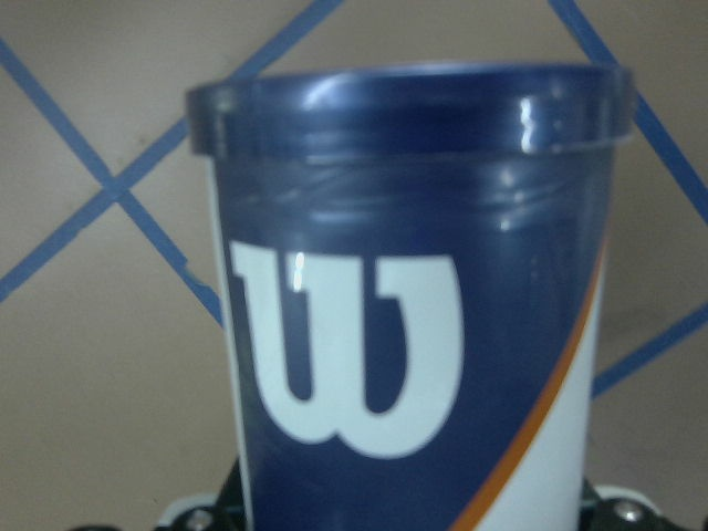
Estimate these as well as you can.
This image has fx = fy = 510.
camera to point 30,86 distance pls
Give it in inches. around 10.8 inches
For my depth test, please say which of point 249,457 and point 64,249 is the farther object. point 64,249
Is point 381,283 located more distant from the camera compared to point 302,44? no
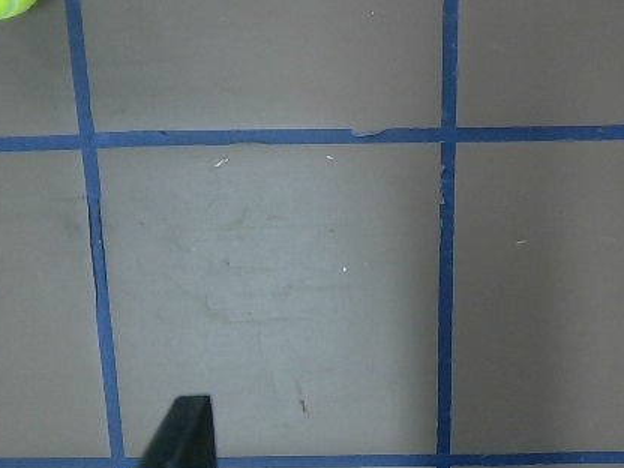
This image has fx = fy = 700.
camera to point 195,215 distance pls
Give it in inches. around 19.1 inches
